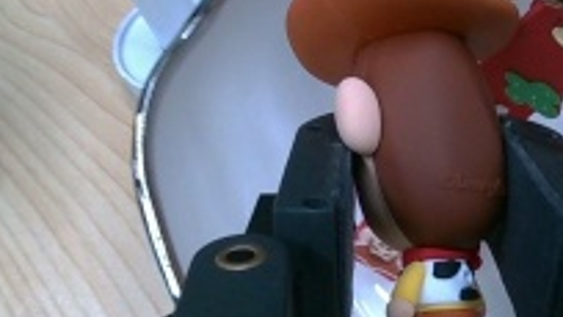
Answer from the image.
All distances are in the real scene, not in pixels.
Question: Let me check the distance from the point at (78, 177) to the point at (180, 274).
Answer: 5.1 inches

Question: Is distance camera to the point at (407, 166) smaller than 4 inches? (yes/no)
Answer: yes

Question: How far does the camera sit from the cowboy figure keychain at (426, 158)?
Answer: 3.4 inches

